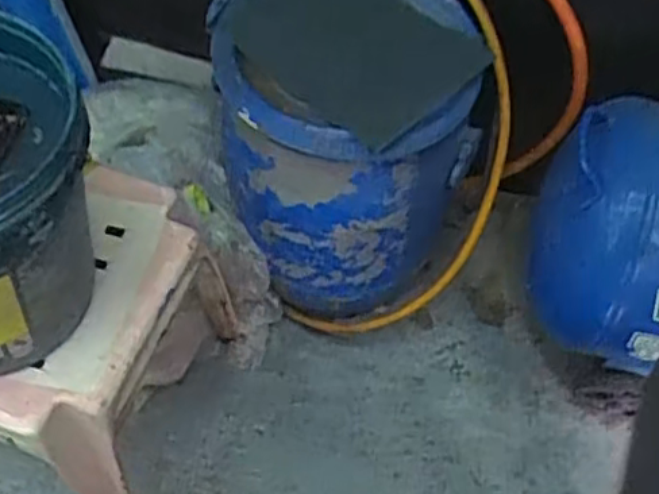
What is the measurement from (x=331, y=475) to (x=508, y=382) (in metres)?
0.359

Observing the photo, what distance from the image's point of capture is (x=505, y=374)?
145.3 centimetres

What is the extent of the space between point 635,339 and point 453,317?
44.9 centimetres

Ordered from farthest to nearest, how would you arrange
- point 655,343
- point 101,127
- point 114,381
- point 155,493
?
point 101,127, point 155,493, point 655,343, point 114,381

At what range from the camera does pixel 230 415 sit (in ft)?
4.686

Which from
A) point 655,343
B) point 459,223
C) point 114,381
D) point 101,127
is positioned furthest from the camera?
point 459,223

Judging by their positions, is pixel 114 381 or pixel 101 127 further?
pixel 101 127

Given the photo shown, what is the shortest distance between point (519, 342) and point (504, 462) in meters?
0.236

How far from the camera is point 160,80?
64.04 inches

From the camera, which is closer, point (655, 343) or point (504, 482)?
point (655, 343)

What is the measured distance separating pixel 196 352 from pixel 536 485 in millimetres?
630

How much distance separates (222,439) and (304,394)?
167mm

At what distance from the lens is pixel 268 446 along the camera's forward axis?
140.6cm

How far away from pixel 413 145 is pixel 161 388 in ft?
2.168

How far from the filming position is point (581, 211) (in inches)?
44.40

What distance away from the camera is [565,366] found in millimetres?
1466

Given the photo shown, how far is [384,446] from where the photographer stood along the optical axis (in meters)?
1.392

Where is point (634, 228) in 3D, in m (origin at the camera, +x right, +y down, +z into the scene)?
(0.416, -0.025, 1.090)

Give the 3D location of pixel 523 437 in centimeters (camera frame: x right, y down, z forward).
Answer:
(33.8, 33.4, 139.4)

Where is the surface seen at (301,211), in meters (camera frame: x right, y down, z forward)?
(-0.041, -0.052, 1.174)

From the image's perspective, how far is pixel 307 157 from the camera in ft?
3.535

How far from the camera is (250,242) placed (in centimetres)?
133.9

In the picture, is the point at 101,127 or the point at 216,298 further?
the point at 101,127
